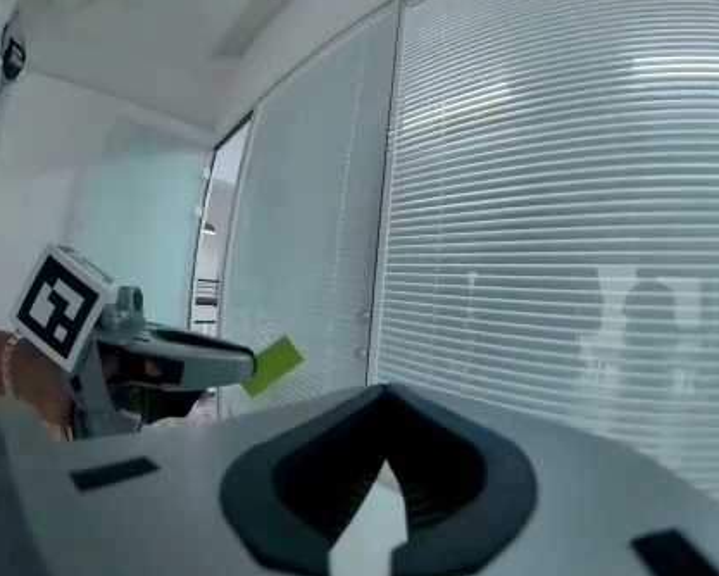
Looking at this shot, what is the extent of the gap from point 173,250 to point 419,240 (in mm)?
2248

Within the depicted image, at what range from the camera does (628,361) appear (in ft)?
0.968

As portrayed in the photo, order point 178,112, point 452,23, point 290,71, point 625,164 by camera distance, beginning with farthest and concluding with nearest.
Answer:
1. point 178,112
2. point 290,71
3. point 452,23
4. point 625,164

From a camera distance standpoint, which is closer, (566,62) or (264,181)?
(566,62)

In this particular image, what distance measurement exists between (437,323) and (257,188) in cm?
113.0

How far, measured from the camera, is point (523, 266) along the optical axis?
42.9cm

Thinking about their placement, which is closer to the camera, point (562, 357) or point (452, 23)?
point (562, 357)

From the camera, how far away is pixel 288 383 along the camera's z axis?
37.23 inches

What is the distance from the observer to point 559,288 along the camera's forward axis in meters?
0.382

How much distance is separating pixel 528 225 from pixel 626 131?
273 mm

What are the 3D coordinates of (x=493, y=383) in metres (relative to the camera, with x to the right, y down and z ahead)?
(0.257, 0.195, 0.461)

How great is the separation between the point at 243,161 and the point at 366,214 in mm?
1165

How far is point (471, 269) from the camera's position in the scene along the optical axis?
501mm

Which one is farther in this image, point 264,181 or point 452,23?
point 264,181

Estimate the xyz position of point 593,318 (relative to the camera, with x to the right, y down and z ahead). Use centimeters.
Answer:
(39.4, 6.3, 34.0)

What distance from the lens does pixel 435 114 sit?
56.5 cm

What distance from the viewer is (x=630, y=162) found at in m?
0.278

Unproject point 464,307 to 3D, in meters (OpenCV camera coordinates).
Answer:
(0.215, 0.044, 0.510)

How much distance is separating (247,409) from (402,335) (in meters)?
1.000

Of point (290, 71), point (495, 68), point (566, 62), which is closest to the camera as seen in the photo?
point (566, 62)

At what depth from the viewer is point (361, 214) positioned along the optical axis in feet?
2.377

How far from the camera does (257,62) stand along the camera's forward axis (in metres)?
1.591

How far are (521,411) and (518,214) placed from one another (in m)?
0.385
